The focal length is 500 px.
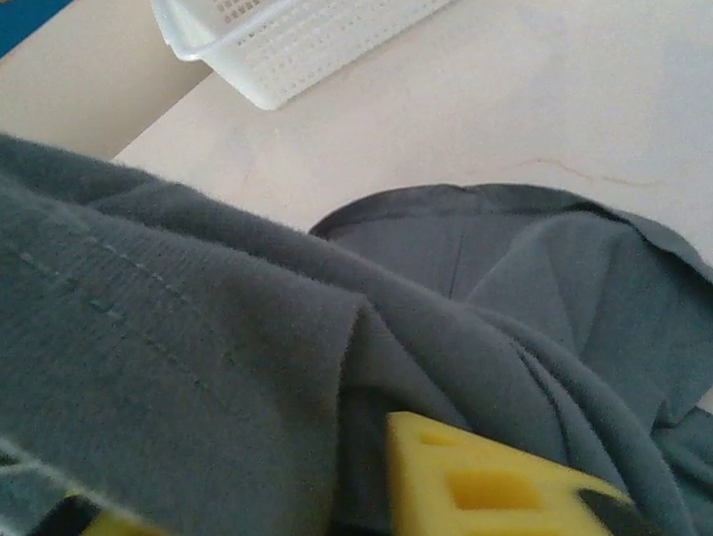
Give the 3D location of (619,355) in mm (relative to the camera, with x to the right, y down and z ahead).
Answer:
(132, 43, 254)

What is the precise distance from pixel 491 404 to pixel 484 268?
0.234 meters

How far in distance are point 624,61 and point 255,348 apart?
41.0 centimetres

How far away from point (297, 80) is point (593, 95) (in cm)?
25.7

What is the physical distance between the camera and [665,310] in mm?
265

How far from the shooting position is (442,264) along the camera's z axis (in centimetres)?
33.3

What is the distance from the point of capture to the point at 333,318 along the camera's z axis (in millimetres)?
72

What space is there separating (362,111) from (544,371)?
1.254 ft

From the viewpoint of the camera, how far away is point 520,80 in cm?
40.1

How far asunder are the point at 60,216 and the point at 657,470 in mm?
121

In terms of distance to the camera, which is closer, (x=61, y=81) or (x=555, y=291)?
(x=555, y=291)

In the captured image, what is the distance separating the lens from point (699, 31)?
14.40 inches

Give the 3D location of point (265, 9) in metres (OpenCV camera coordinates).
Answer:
(-0.072, -0.205, 0.386)

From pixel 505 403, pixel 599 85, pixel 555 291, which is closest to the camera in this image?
pixel 505 403

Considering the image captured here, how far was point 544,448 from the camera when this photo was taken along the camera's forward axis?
9.6 cm

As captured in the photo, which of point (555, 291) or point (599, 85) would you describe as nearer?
point (555, 291)

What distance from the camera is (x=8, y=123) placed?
51.4cm

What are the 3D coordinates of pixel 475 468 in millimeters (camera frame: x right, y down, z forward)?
(17, 29, 72)

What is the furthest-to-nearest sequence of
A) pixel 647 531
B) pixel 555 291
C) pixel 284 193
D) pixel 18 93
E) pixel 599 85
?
pixel 18 93, pixel 284 193, pixel 599 85, pixel 555 291, pixel 647 531

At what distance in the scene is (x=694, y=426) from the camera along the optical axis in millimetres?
224

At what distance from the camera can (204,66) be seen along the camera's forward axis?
0.627 m

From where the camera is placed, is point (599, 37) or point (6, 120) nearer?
point (599, 37)

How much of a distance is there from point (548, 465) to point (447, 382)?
2.2 centimetres
